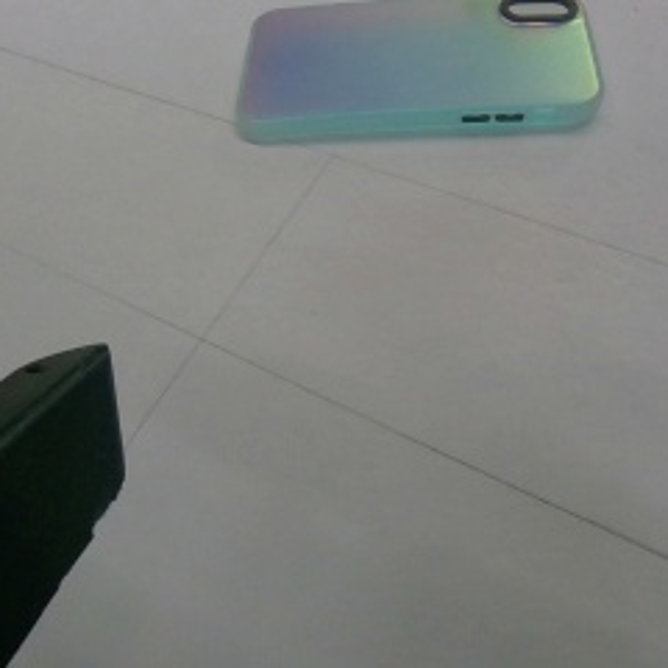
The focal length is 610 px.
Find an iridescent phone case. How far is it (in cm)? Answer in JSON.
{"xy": [418, 70], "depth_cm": 25.3}
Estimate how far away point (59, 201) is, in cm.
24.7
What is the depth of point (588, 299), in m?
0.20
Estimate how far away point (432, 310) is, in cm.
20.4
